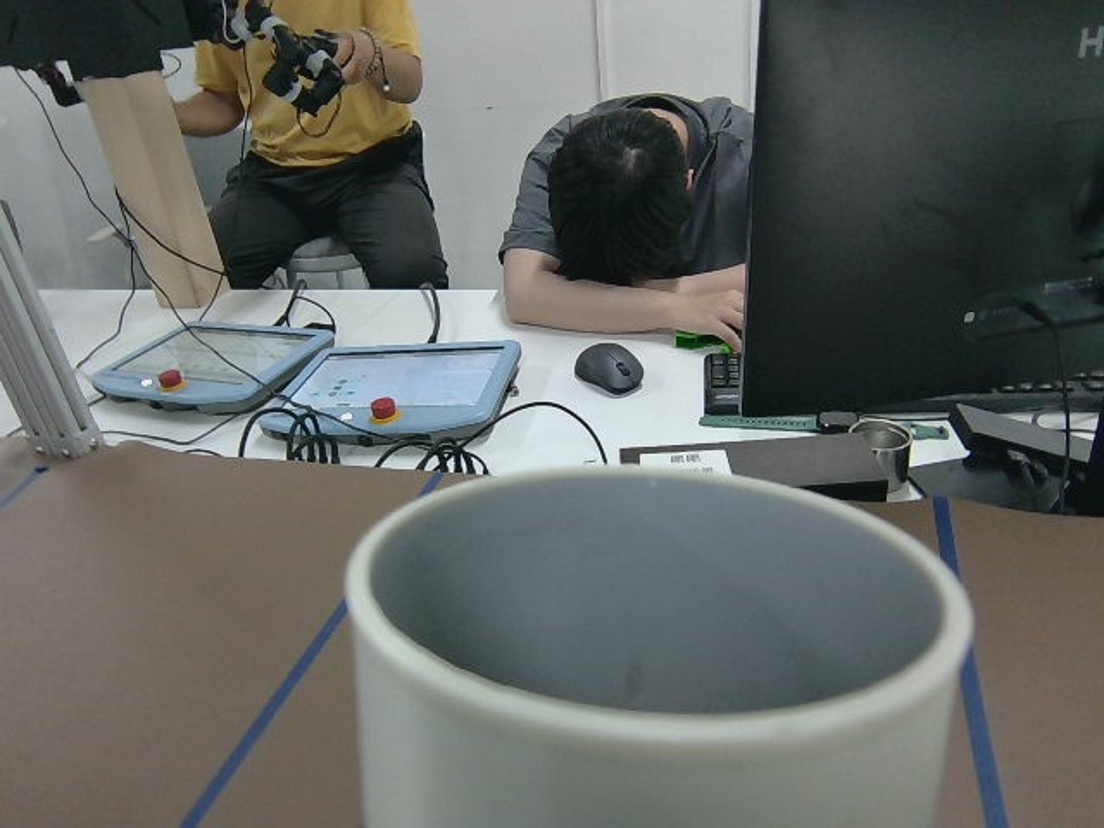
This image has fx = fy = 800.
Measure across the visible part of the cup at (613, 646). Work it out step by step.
Real size ≈ 8.0 cm
Endpoints: (354, 646), (966, 646)
Size in pixels = 966 − 354 = 612 px
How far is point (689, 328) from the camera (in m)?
1.083
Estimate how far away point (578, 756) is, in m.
0.080
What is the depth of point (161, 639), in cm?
55.2
